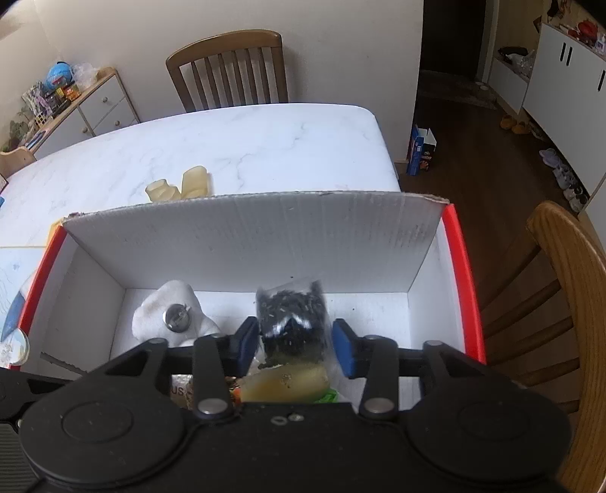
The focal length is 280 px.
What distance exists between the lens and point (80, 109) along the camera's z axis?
0.74m

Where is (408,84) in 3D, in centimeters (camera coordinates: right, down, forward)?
(46.0, -71.9, 93.7)

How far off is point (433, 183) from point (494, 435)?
58.67 inches

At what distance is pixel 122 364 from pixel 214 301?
0.17 m

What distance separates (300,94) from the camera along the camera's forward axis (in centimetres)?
104.2

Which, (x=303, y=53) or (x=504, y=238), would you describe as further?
(x=504, y=238)

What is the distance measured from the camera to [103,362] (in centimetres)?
20.6

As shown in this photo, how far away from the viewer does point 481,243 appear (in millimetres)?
1093

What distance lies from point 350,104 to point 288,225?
1122mm

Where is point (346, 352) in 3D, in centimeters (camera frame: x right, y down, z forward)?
(1.9, 3.6, 10.3)

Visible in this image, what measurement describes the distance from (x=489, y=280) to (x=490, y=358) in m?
0.14

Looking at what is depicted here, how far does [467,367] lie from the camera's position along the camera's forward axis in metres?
0.07

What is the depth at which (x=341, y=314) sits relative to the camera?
8.71 inches

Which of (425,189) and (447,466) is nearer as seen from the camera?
(447,466)

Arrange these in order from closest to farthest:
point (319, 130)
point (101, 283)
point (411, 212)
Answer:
1. point (411, 212)
2. point (101, 283)
3. point (319, 130)

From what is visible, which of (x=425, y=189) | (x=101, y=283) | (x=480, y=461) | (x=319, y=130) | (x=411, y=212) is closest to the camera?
(x=480, y=461)

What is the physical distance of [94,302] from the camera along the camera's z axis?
0.21 meters

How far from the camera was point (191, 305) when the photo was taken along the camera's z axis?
170 millimetres

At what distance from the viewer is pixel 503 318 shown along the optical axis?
0.37m

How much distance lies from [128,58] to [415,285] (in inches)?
54.12

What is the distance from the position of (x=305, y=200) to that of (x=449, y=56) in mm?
2892

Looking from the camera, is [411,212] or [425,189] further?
[425,189]

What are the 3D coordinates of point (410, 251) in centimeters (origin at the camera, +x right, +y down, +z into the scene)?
(7.4, -0.5, 17.4)
